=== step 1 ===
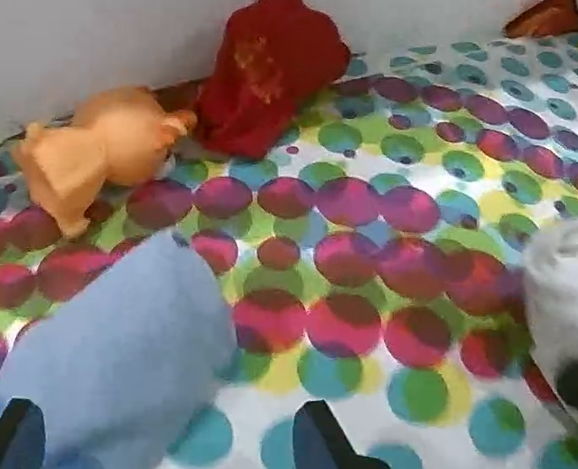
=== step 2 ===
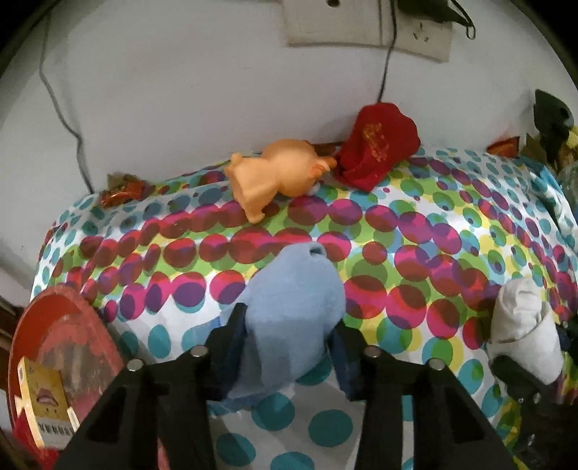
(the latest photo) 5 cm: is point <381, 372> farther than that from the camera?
yes
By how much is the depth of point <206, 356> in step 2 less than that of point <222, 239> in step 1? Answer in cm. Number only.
15.1
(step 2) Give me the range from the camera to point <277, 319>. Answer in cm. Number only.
9.5
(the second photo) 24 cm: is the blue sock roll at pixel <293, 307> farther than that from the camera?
no
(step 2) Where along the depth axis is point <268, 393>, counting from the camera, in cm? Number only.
10.0
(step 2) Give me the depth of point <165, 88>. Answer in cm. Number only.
14.4
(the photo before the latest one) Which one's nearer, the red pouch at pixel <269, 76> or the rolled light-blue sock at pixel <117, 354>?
rolled light-blue sock
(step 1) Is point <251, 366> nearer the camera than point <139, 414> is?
no
